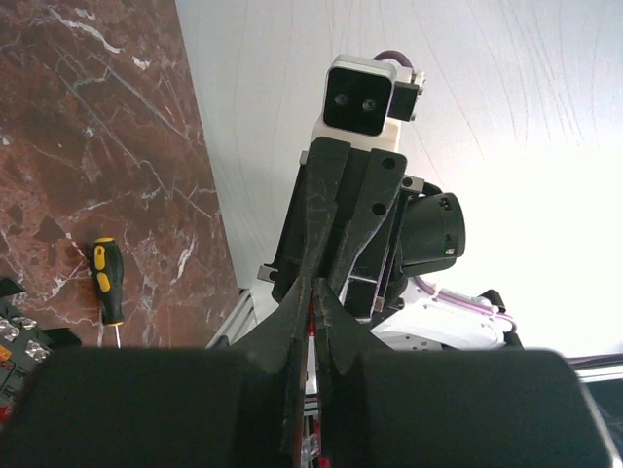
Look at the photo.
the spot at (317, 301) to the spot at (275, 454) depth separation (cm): 5.4
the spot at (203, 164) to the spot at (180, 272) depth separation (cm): 16.1
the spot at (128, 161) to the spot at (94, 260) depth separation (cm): 9.9
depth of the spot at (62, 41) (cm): 37.1
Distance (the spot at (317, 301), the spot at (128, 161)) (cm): 41.7
